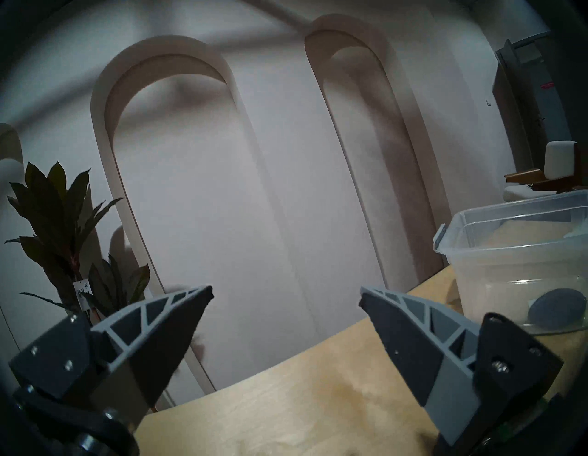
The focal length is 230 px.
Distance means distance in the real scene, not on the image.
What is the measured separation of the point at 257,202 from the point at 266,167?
24.4 cm

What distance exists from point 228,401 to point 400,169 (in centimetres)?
185.8

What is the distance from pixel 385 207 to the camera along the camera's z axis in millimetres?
1690

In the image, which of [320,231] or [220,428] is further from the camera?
[320,231]

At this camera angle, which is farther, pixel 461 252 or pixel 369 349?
pixel 369 349

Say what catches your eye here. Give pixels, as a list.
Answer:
- mouse (555,310)

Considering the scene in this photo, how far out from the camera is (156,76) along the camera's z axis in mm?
1202

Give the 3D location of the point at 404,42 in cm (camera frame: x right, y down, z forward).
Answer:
(92.8, -148.7, 152.1)

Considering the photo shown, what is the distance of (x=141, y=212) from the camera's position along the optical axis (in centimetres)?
121.2

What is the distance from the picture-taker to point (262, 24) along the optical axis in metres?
1.202

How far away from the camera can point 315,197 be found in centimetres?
132.1

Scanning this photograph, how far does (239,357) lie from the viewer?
137.7 centimetres

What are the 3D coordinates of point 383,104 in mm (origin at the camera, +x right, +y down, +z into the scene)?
(746, -975, 1674)

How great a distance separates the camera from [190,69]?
1258mm

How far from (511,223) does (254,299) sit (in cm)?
131.6

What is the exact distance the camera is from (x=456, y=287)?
1.466ft

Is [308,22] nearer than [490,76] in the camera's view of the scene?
Yes

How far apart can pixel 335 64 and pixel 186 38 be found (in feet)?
3.468
